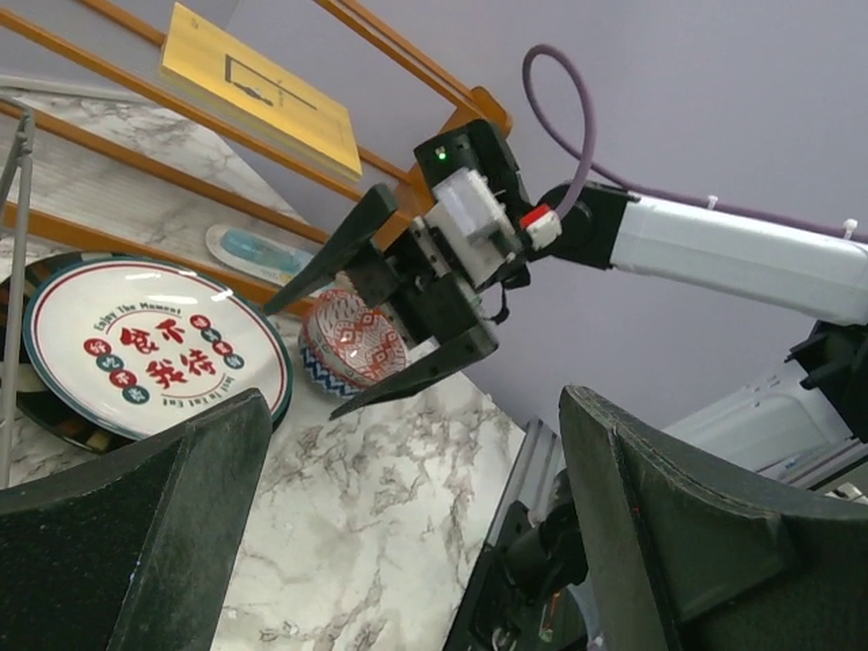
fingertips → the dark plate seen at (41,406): 30.2 centimetres
